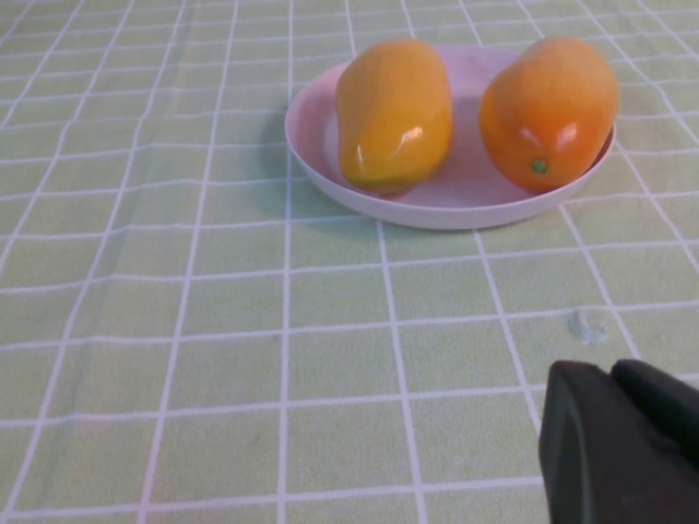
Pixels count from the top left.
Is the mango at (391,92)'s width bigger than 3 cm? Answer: yes
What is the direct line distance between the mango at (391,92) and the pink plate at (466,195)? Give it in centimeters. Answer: 6.9
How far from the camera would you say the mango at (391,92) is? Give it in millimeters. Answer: 341
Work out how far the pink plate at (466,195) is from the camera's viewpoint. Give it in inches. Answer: 14.2
